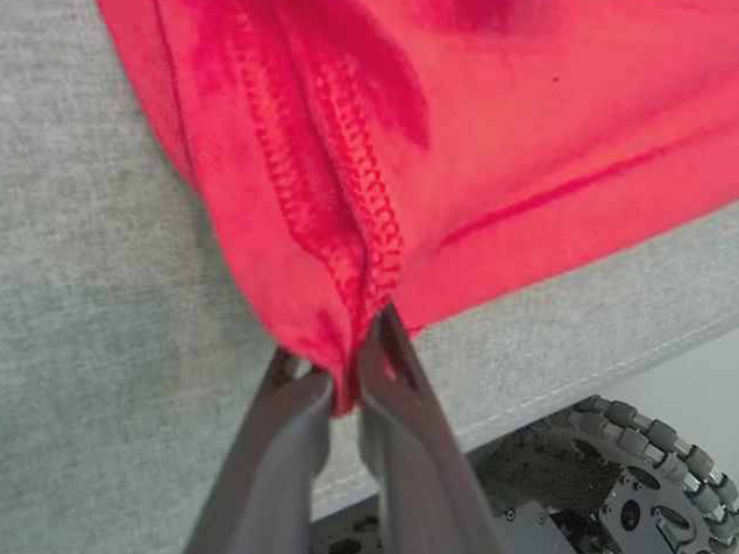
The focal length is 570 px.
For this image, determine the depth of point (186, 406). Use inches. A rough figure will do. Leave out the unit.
4
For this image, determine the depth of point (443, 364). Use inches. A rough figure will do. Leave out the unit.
6
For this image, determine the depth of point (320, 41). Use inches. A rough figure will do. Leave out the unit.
4
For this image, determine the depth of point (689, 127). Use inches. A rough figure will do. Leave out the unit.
7
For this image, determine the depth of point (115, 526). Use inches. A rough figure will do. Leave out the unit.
4
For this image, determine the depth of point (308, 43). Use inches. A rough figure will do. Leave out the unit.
4
